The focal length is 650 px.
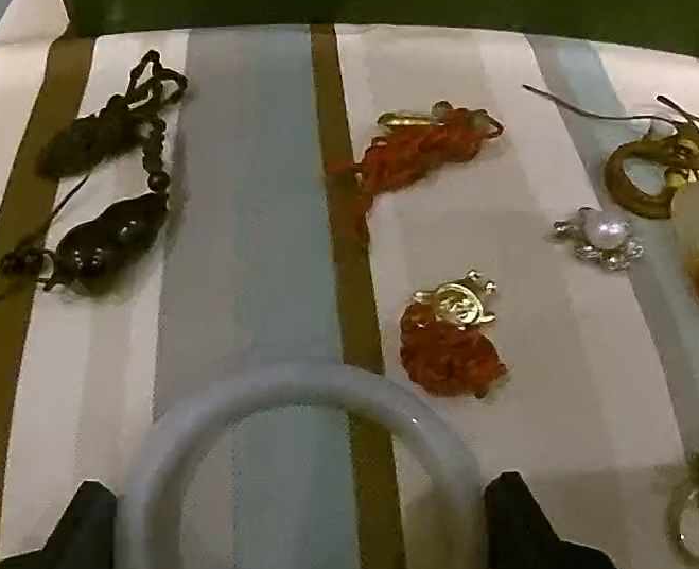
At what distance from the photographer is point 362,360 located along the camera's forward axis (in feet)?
0.46

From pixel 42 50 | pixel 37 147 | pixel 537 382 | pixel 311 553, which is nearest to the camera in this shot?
pixel 311 553

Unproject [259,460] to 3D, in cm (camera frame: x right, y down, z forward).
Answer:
(-1.8, 3.5, 12.5)

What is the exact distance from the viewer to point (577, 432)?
0.13 m

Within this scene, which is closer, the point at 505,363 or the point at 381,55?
the point at 505,363

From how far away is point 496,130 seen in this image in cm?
17.8

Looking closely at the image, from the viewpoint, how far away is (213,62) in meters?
0.20

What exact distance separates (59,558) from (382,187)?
4.61 inches

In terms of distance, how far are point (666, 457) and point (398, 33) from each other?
15.7 centimetres

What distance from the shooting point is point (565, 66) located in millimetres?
208

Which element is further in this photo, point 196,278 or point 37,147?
point 37,147

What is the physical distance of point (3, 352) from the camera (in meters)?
0.14

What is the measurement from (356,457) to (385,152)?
0.254 ft

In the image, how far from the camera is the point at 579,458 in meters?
0.13

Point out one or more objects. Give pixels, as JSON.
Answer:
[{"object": "pale bangle", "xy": [302, 538]}]

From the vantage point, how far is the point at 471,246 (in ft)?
0.52

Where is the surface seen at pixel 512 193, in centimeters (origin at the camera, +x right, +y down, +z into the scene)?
(4.4, -2.5, 17.1)

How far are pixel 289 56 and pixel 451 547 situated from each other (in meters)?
0.15
